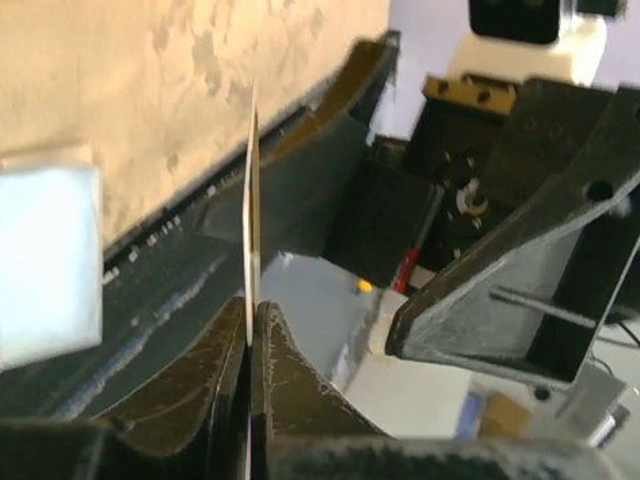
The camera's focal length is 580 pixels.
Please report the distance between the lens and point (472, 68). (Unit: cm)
About 25.8 cm
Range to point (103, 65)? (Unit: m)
About 0.293 m
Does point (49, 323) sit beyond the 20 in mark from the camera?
No
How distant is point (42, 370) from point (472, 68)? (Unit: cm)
About 26.7 cm
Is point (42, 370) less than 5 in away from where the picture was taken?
No
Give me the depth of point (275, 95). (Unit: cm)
About 48.9 cm
